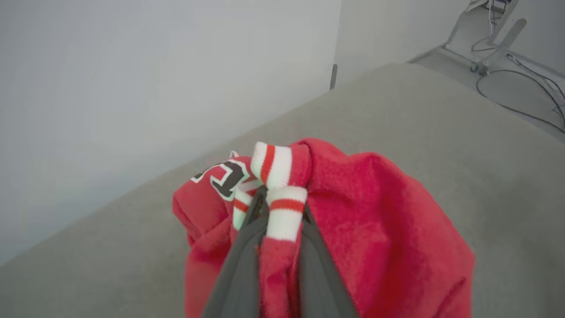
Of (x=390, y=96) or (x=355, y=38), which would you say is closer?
(x=390, y=96)

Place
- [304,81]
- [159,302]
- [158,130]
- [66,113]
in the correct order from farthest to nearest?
[304,81] > [158,130] > [66,113] > [159,302]

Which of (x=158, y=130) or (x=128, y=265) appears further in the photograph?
(x=158, y=130)

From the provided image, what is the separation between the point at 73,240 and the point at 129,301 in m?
0.144

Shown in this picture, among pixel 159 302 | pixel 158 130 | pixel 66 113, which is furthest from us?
pixel 158 130

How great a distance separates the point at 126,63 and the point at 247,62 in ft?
0.776

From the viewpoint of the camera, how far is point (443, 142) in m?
0.352

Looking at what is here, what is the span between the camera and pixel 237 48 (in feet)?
1.489

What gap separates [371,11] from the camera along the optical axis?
72.3cm

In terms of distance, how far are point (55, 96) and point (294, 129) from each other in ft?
1.266

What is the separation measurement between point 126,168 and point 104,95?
17.5 cm

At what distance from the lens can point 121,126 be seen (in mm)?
408

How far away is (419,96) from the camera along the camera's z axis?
42.6 centimetres

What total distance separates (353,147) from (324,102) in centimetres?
12.7

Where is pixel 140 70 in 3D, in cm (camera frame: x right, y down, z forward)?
(-24.7, -14.5, 37.1)

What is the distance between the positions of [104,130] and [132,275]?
0.916 feet

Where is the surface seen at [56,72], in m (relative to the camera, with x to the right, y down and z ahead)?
(-0.335, -0.120, 0.301)

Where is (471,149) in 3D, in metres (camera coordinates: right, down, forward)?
(0.314, -0.005, 0.344)

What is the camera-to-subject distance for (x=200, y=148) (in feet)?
1.822

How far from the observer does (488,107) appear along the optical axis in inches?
15.72

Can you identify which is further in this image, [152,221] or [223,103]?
[223,103]

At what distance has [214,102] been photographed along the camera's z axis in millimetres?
503

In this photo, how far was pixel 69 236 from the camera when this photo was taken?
301 mm
